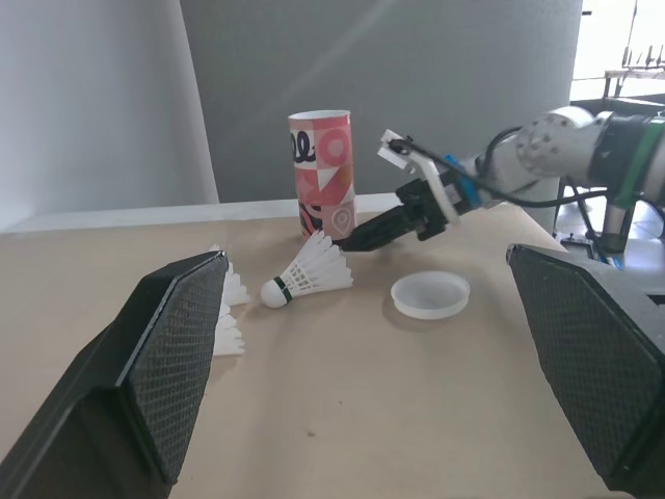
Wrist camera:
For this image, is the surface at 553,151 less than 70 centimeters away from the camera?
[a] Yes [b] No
a
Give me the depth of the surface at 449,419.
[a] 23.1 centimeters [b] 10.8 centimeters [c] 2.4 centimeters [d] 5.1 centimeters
a
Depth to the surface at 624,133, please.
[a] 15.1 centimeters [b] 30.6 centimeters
b
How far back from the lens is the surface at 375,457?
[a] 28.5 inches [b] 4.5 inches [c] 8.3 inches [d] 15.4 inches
c
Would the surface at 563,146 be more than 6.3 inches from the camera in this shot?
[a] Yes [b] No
a
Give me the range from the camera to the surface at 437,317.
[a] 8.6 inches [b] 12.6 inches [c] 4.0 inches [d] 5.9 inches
b
